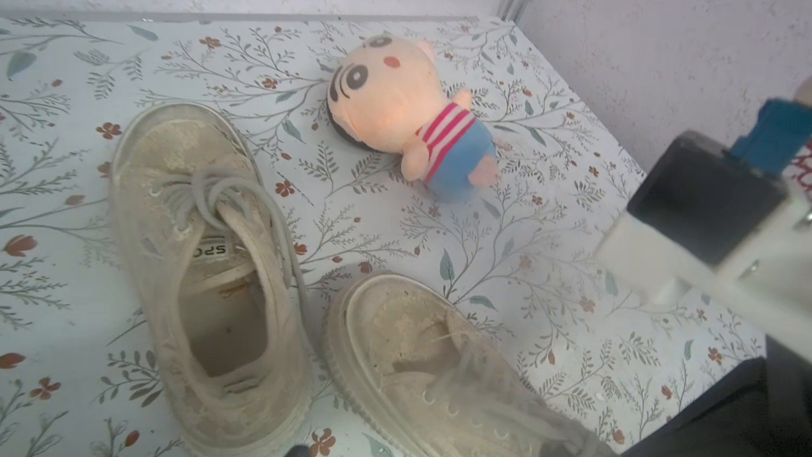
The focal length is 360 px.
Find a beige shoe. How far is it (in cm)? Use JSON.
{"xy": [201, 228], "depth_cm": 19.4}
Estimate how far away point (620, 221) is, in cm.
11.8
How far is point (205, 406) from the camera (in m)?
0.167
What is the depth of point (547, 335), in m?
0.325
